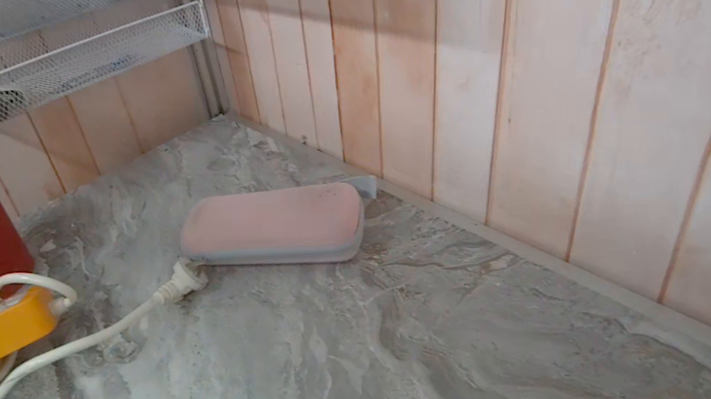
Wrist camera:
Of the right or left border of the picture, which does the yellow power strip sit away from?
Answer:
right
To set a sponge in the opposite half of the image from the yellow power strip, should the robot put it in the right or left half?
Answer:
right
